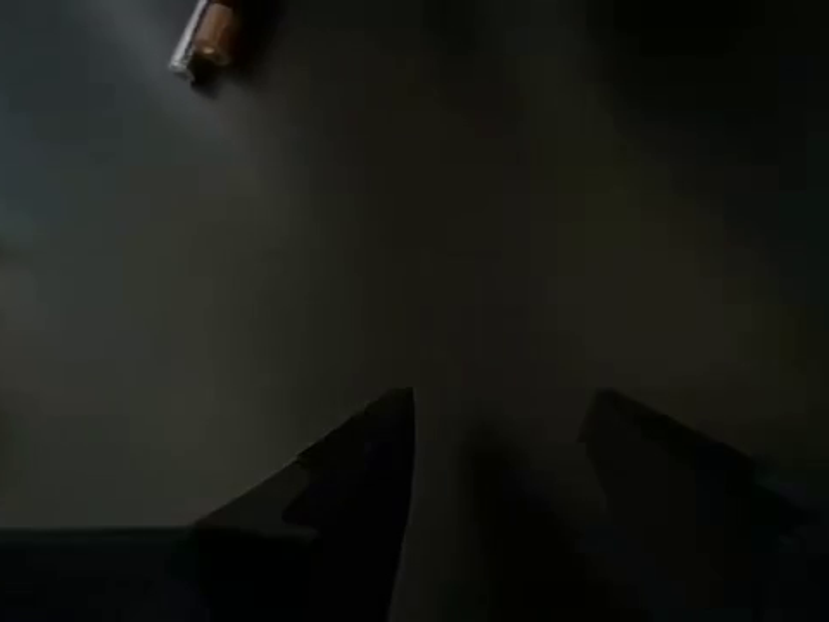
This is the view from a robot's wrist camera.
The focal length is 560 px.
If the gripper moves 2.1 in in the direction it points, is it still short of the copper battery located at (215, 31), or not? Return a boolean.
true

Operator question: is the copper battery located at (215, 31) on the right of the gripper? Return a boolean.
false

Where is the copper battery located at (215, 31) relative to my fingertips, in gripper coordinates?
3.8 in left, 3.3 in up, 5.0 in forward

